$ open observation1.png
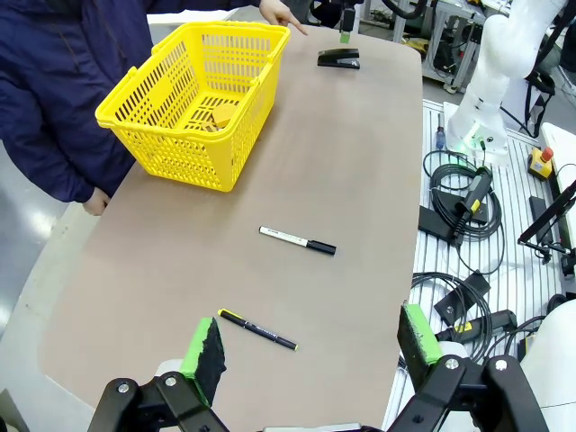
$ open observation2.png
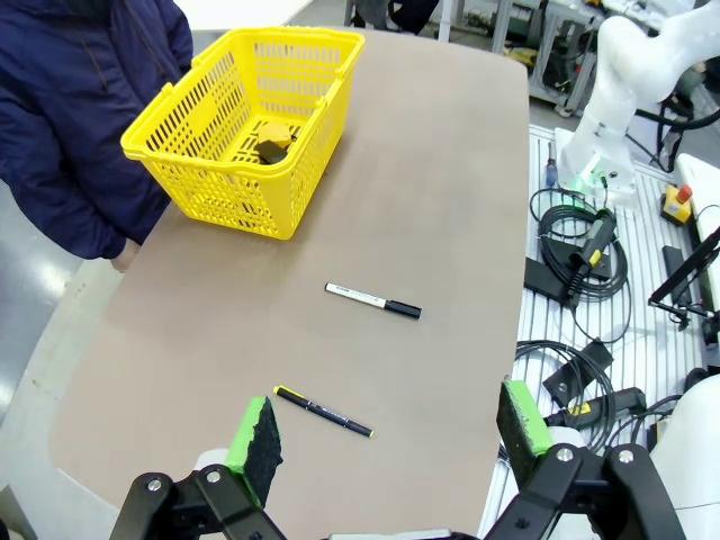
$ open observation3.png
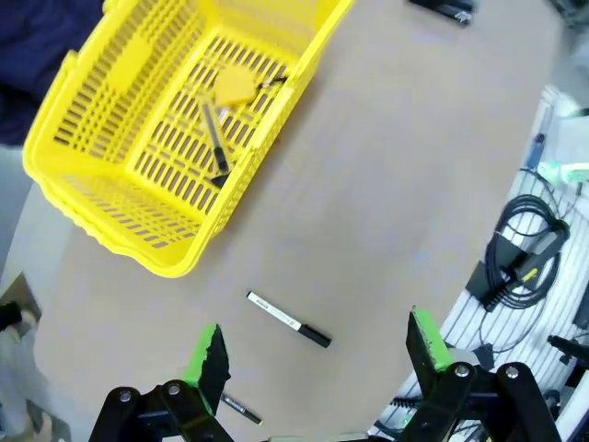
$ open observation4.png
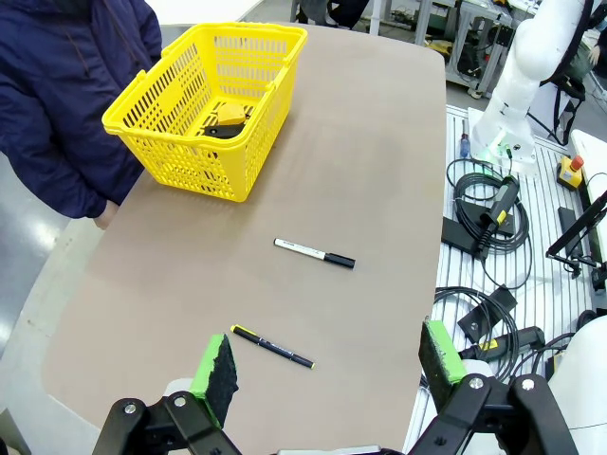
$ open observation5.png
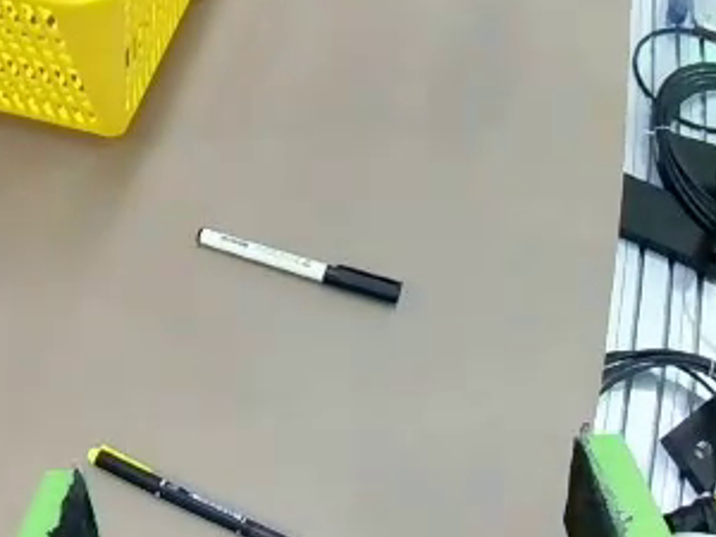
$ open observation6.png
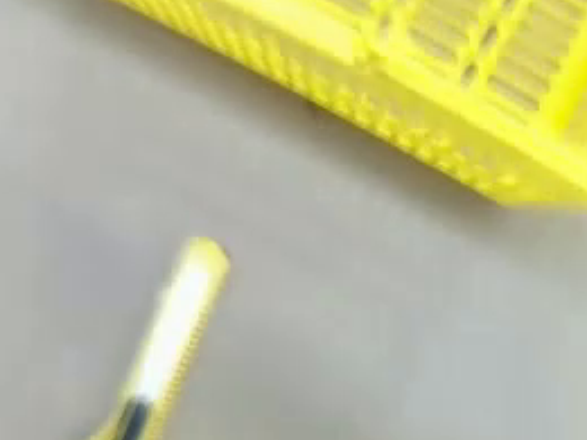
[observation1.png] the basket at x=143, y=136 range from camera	18.6 in
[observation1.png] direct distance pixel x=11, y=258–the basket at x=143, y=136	72.0 in
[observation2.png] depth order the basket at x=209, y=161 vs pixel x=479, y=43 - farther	pixel x=479, y=43
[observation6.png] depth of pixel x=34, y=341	16.6 in
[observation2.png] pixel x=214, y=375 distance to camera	19.8 in
